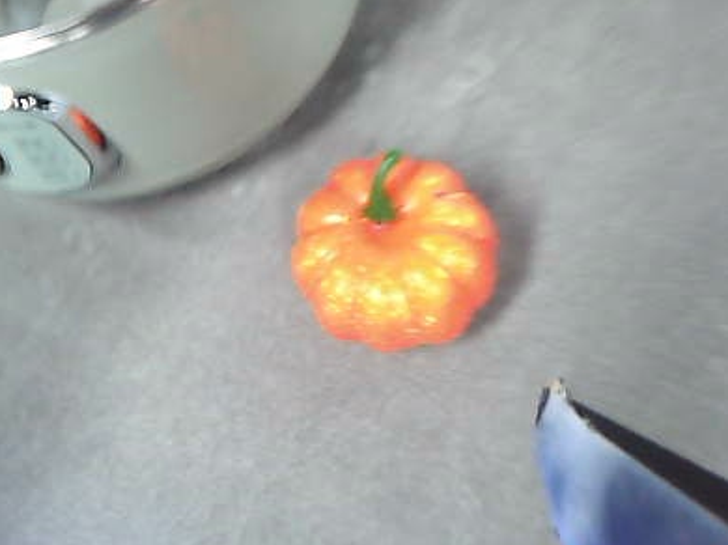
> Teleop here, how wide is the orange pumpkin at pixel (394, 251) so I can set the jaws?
Around 7.9 cm.
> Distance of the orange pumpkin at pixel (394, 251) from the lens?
Around 32.4 cm.
